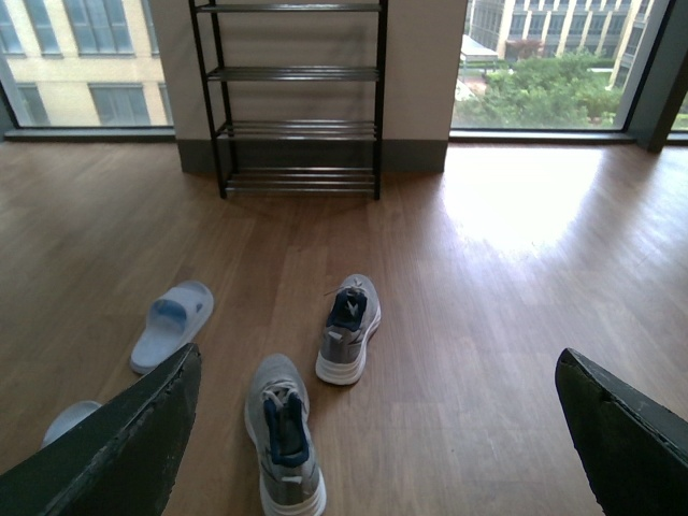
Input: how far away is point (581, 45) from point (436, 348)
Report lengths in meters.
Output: 1.57 metres
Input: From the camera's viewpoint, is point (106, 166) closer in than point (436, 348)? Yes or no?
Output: No
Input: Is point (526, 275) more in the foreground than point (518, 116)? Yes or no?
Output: Yes
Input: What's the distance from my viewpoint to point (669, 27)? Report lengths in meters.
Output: 1.57 metres
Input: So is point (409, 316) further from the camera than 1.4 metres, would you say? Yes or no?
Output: No
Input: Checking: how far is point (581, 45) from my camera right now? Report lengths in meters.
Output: 1.69 metres
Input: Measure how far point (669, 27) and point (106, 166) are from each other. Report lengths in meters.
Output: 2.12 metres
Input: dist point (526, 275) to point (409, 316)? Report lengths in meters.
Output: 0.32 metres
